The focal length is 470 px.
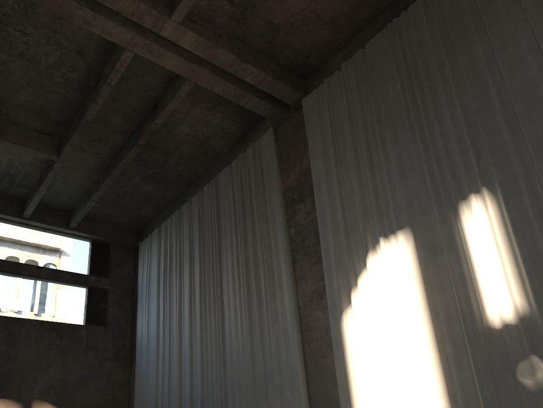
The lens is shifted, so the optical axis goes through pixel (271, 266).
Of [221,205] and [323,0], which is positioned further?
[221,205]

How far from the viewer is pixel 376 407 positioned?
7.68 metres

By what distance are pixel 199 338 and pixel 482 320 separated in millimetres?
7648

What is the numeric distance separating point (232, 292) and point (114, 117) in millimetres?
5400

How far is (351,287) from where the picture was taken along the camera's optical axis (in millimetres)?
8538

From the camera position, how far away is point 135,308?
16.5 metres

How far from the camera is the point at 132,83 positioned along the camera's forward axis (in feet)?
35.8

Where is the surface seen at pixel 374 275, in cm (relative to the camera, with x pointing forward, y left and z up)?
(823, -182, -15)

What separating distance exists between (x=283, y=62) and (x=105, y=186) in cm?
641

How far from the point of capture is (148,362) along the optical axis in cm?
1449

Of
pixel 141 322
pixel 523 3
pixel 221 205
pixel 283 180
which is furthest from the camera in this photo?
pixel 141 322

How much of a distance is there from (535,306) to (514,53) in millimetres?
3823

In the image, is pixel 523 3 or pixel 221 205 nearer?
pixel 523 3

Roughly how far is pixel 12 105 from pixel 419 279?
10283mm

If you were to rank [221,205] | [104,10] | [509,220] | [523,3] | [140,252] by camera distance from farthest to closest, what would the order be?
[140,252], [221,205], [104,10], [523,3], [509,220]

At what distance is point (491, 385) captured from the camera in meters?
6.27

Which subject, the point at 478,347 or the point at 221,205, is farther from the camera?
the point at 221,205

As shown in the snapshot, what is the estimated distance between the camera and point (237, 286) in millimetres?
11514

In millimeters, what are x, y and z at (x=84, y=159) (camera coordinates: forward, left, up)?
(13349, 5355, 3089)

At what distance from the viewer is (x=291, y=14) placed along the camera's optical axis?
9.58 metres

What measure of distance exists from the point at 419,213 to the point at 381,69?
10.7 feet

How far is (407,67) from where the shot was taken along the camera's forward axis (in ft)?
28.3

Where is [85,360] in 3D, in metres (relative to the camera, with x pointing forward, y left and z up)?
(14.97, 5.99, -3.01)
